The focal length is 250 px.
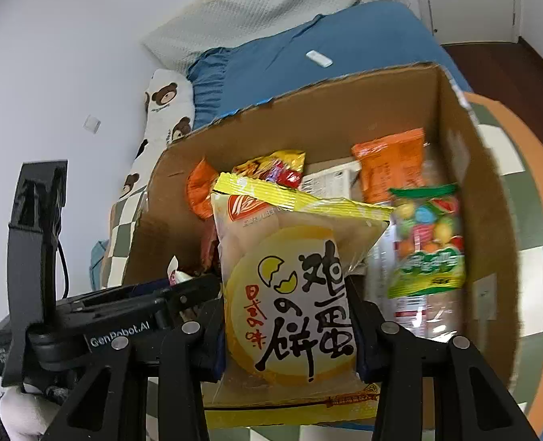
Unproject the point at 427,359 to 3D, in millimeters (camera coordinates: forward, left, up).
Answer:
(59, -49, -46)

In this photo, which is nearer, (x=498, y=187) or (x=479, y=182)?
(x=498, y=187)

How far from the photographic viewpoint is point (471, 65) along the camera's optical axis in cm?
94.3

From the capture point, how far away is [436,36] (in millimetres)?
1039

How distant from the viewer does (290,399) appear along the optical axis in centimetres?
7.7

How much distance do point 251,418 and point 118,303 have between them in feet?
0.309

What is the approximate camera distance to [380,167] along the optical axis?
0.218 meters

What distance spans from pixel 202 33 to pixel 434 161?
1.552 meters

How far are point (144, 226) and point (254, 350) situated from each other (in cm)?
25.1

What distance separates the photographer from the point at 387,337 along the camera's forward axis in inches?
2.68

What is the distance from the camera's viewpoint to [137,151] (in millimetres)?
1194

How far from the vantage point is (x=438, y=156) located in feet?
0.687

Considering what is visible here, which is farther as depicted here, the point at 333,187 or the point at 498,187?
the point at 333,187

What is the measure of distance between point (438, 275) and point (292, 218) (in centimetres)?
13.9

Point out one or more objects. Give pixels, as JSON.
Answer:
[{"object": "clear-and-yellow egg biscuit pack", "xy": [287, 265]}]

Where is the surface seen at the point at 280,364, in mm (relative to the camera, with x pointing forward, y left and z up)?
(79, -3, -52)

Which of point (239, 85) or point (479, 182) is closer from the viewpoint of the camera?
point (479, 182)

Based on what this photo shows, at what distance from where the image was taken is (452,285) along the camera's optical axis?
0.511 feet
